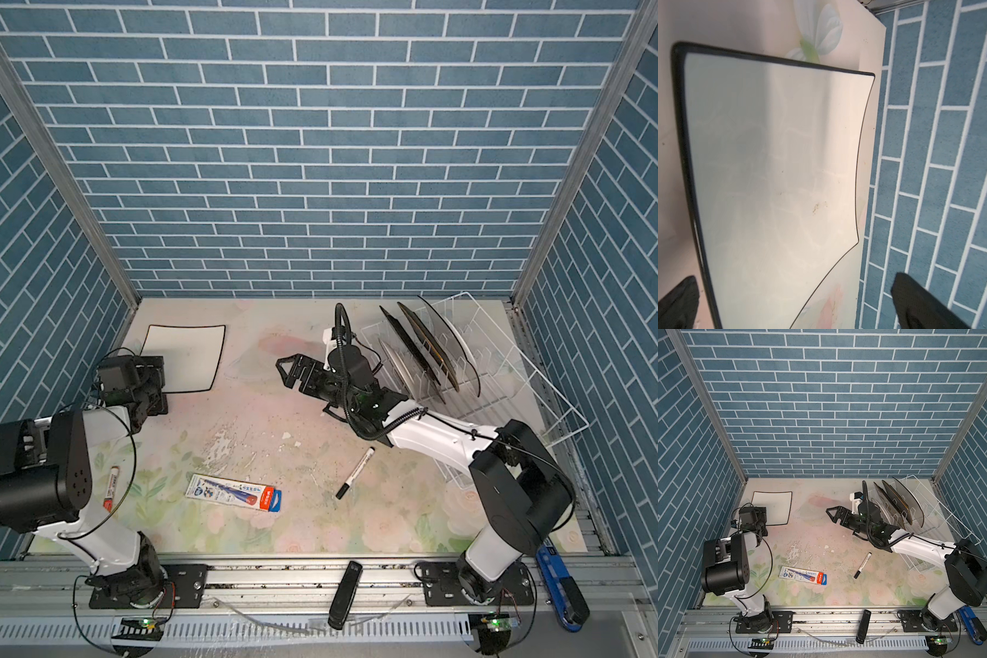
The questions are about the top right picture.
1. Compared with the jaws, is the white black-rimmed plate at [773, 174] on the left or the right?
left
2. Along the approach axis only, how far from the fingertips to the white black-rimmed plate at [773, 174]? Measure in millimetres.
around 75mm
